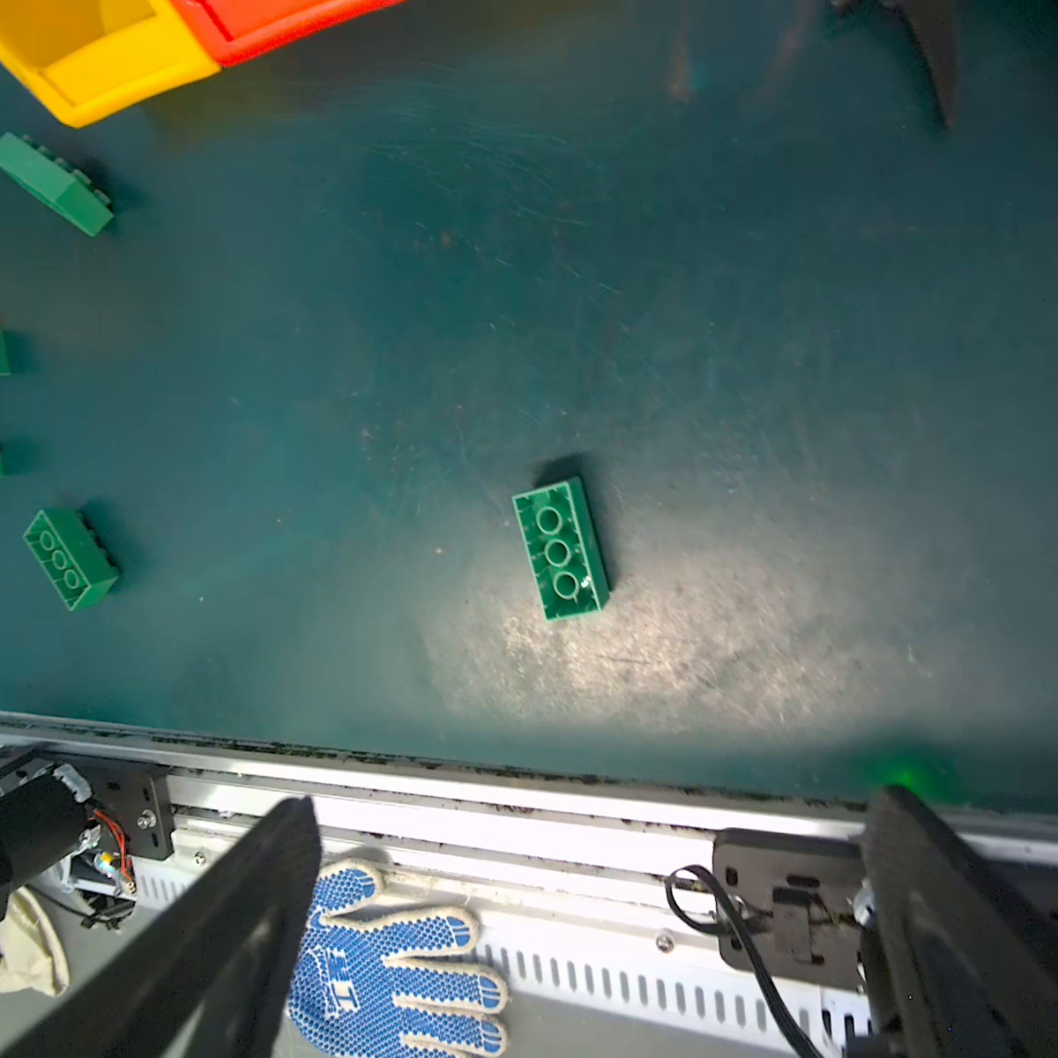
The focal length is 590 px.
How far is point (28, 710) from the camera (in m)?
0.494
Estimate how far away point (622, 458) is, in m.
0.304
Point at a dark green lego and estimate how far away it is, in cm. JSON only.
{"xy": [552, 512], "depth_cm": 30.3}
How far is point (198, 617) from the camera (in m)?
0.415
